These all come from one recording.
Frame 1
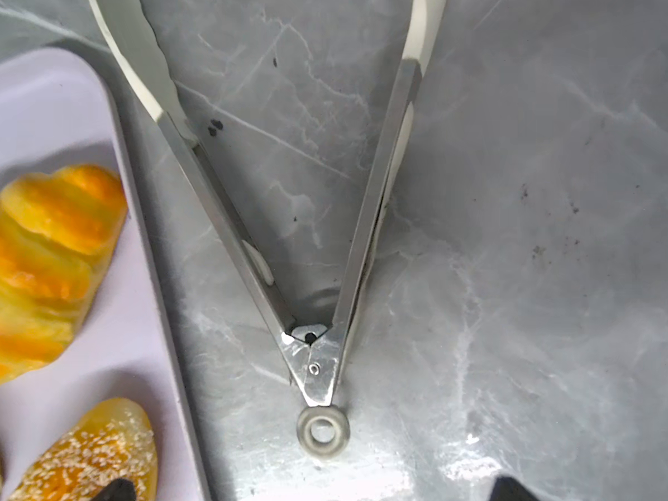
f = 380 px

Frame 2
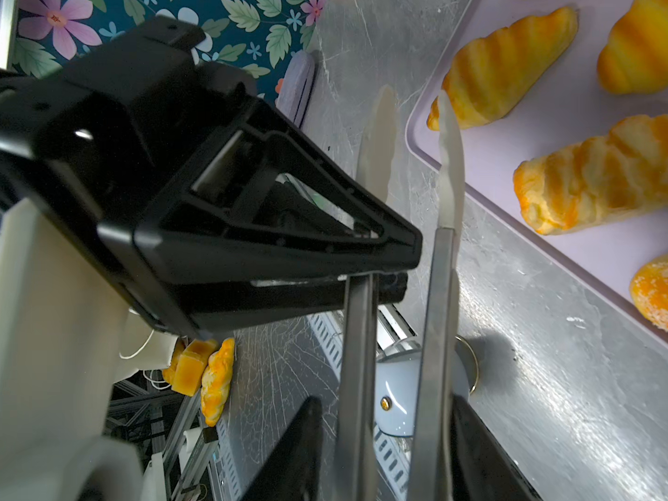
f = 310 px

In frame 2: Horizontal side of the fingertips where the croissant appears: right
